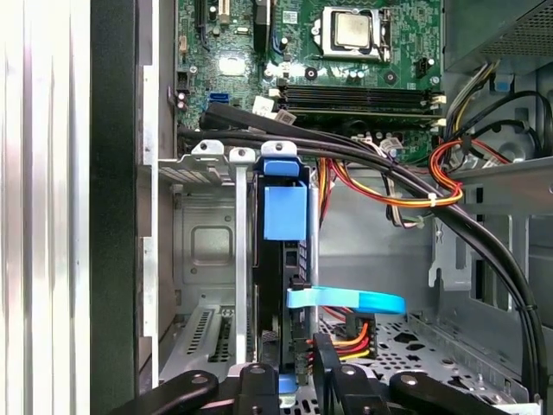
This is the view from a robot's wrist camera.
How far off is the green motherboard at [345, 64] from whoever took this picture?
315 millimetres
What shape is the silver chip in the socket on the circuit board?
Roughly square
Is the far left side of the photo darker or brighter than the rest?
Much brighter
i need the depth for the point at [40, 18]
306 millimetres
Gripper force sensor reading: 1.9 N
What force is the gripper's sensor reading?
1.9 N
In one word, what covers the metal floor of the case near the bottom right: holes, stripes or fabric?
Holes
